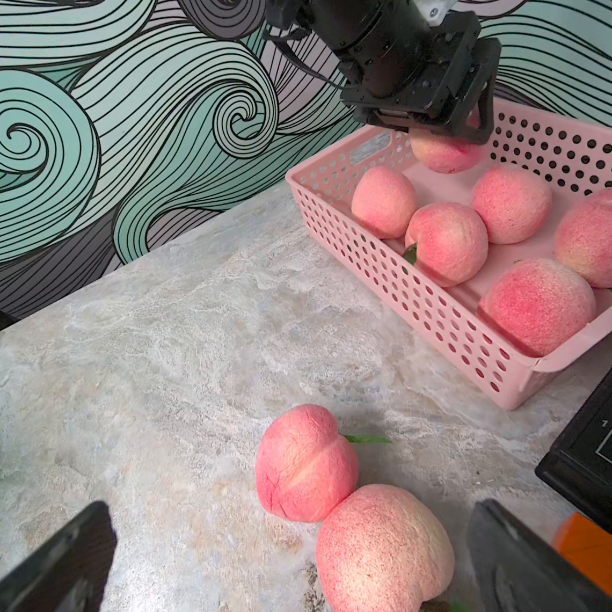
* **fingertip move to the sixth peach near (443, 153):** Right by 0.14 m, then up by 0.06 m, then forward by 0.29 m.
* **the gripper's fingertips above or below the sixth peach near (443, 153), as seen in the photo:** Below.
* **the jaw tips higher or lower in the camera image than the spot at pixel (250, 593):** Higher.
